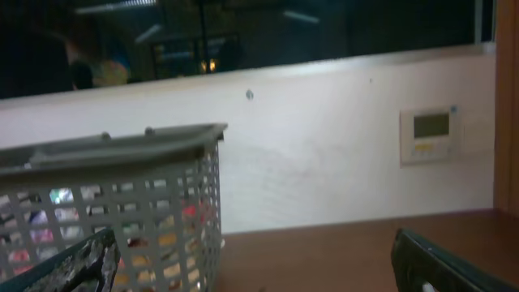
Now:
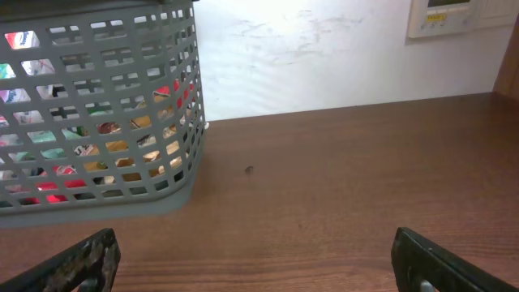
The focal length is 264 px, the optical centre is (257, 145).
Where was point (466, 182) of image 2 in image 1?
out of view
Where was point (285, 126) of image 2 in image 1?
[296, 242]
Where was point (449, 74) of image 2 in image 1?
[446, 192]
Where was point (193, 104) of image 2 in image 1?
[212, 226]
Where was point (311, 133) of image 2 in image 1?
[321, 251]
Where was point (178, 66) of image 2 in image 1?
[205, 200]
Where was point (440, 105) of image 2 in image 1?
[444, 222]
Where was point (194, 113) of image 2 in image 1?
[212, 234]
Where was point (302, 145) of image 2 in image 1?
[312, 265]
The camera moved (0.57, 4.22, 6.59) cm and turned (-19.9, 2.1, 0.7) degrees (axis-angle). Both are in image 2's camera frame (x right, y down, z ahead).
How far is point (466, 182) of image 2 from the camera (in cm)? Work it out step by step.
In image 1: out of view, so can't triangulate
Depth ≈ 35.4 cm
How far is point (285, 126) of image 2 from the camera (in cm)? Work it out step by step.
In image 1: (296, 242)
Lens distortion: small
With the camera's turn undone = (296, 242) rotated by (19.9, -2.1, -0.7) degrees = (285, 146)
Disparity in y = 146 - 126 = 20 px
Pixels from centre = 146 - 145 = 1 px
Depth = (focal length × move down - pixels from centre × move ahead) / disparity = (264 × 4.22 - 1 × 6.59) / 20 = (1114.08 - 6.59) / 20 = 1107.49 / 20 = 55.4 cm
